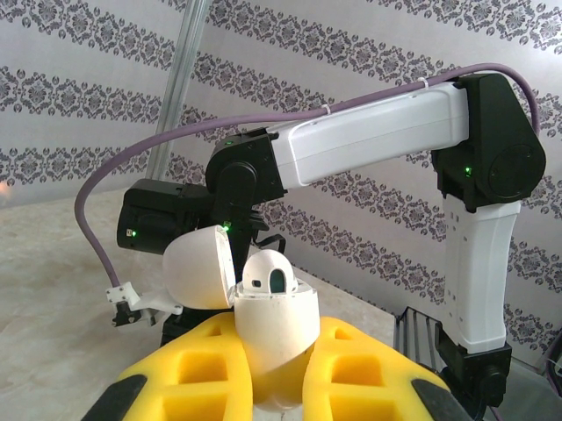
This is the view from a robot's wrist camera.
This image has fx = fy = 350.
The surface at (132, 137) is at a depth of 835 mm.
The distance between the lens and the surface at (437, 275) is 753 mm.
The surface at (360, 139) is at a depth of 310 mm.
In this image, the depth of the surface at (519, 231) is roughly 684 mm.
The surface at (300, 30) lies at roughly 759 mm from the camera.
The depth of the surface at (548, 264) is 678 mm.
The surface at (353, 253) sits 810 mm from the camera.
